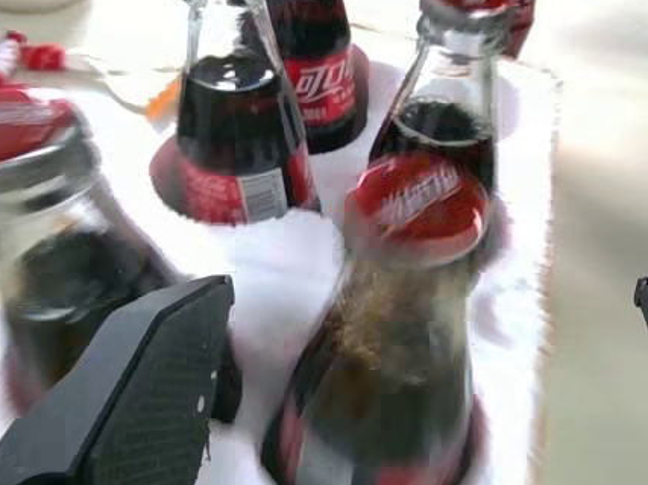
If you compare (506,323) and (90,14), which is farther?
(90,14)

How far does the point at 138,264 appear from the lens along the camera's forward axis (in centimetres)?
15.8

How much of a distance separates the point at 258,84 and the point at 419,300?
0.12 metres

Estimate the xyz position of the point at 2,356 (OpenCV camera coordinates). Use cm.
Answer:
(-8.9, 3.2, 17.2)

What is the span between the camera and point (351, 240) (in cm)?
11.7

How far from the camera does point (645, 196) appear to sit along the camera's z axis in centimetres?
37.0

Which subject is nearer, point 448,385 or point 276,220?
point 448,385

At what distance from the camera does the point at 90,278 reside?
0.484 ft

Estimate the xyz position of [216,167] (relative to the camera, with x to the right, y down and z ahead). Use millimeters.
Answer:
(-38, -27, 218)

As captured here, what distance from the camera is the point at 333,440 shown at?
143 mm

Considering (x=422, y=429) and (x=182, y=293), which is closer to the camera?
(x=182, y=293)

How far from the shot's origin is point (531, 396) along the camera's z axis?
17.8 centimetres

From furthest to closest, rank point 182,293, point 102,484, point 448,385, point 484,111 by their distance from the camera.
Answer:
point 484,111, point 448,385, point 182,293, point 102,484

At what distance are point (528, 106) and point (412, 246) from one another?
198 millimetres

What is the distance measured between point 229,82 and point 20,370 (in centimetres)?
10.9

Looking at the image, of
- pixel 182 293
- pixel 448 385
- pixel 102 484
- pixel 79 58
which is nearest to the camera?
pixel 102 484

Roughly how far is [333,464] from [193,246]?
0.10m

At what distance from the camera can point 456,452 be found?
0.514 ft

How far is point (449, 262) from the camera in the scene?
0.368ft

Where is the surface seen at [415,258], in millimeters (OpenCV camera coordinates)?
(17, 3, 109)

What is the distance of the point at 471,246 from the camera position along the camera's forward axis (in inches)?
4.37

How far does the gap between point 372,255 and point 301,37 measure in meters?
0.18
